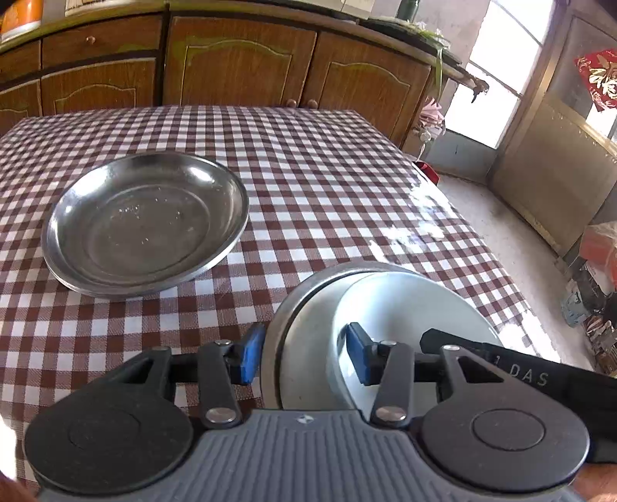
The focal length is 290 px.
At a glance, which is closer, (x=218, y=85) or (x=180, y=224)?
(x=180, y=224)

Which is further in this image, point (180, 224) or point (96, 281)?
point (180, 224)

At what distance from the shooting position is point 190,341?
195mm

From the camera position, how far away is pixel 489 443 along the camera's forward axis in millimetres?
43

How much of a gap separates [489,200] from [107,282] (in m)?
2.251

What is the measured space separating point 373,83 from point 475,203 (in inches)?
52.43

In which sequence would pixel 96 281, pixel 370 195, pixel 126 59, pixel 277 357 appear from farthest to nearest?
1. pixel 126 59
2. pixel 370 195
3. pixel 96 281
4. pixel 277 357

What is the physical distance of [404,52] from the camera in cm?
62.2

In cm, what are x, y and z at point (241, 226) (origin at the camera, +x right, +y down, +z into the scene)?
(-5.6, -3.2, 24.0)

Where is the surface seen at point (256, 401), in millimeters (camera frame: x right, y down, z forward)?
(-34, 93, 176)

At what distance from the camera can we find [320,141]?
500 mm

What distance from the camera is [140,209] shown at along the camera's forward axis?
266 mm

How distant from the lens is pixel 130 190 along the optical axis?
28.0 cm

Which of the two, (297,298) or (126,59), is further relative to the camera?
(126,59)

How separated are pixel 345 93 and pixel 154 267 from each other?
2.361 ft

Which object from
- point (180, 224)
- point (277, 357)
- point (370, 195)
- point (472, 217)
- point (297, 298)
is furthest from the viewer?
point (472, 217)

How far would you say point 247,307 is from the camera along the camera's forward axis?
0.228 meters

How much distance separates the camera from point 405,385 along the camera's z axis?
0.235 ft

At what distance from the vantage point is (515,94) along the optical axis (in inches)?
56.71

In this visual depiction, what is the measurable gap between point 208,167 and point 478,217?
66.14 inches

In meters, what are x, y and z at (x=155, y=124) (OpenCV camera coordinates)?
(-0.267, -0.244, 0.412)

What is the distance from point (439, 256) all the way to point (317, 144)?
0.960 ft

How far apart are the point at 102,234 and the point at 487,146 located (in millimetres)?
2354
